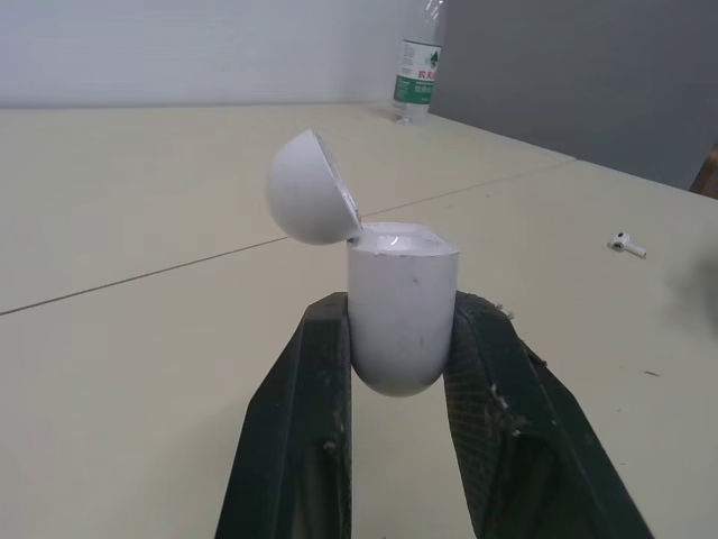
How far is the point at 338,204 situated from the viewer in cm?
7.7

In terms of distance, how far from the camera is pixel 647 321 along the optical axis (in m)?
0.284

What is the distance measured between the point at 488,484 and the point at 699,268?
16.09 inches

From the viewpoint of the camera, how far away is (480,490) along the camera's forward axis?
0.221 ft

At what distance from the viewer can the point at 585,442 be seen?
60mm

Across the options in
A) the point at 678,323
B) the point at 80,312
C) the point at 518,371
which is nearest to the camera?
the point at 518,371

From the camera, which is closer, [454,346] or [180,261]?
[454,346]

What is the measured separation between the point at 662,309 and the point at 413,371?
29.8 centimetres

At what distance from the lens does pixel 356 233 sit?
0.080 meters

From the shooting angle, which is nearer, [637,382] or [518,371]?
[518,371]

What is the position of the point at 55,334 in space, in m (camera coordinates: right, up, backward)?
(-0.142, -0.030, -0.203)

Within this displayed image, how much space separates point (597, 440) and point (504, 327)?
21mm

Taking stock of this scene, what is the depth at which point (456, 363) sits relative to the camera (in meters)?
0.078

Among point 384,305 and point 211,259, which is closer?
point 384,305

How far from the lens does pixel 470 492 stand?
7.2 centimetres

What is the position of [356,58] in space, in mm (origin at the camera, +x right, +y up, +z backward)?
(-7, 385, -800)

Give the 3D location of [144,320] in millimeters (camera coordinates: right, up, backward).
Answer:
(-108, -25, -220)

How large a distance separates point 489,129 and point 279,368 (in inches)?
34.95

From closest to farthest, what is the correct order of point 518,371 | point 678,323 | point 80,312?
point 518,371
point 80,312
point 678,323

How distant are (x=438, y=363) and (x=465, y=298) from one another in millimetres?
14

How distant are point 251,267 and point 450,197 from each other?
0.242 m

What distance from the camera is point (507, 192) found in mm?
481

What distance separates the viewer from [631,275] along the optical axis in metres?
0.342
